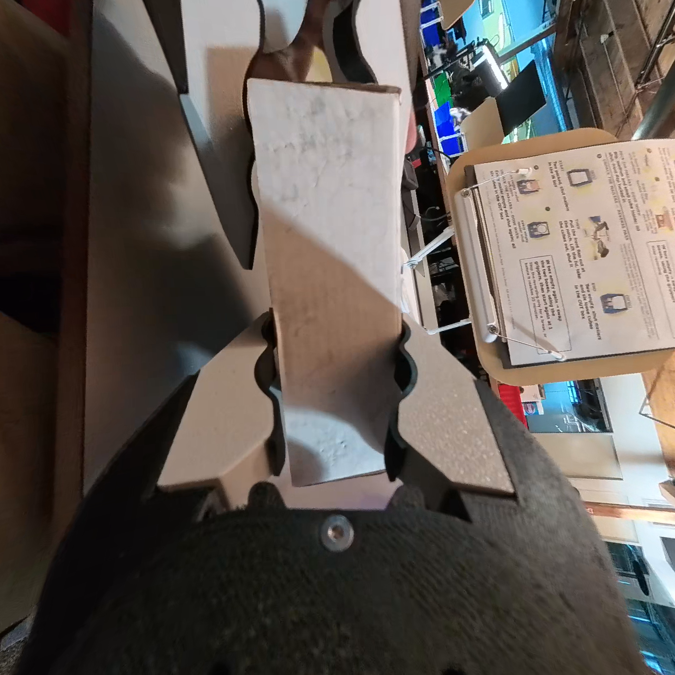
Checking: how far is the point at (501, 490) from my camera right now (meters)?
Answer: 0.061
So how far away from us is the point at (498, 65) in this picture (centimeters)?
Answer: 173.8
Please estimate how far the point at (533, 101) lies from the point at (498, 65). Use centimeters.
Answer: 41.8
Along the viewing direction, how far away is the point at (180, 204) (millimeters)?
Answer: 172
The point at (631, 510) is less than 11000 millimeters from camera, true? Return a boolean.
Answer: true
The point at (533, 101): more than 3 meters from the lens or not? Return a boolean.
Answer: false
